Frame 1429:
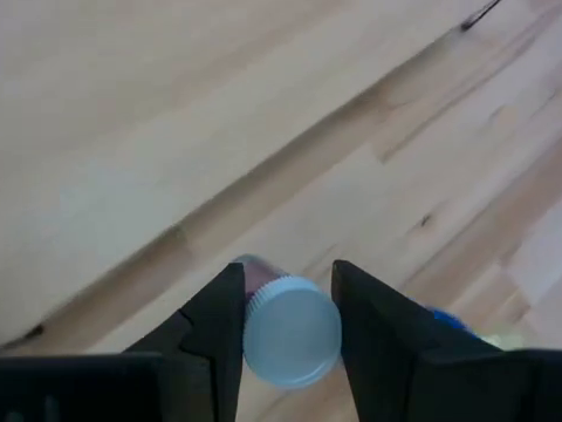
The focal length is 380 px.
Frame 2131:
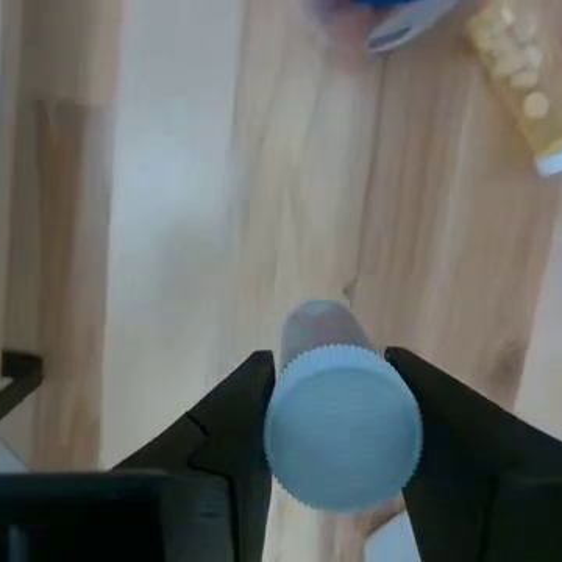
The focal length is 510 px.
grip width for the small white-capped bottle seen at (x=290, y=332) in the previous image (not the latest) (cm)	2.3
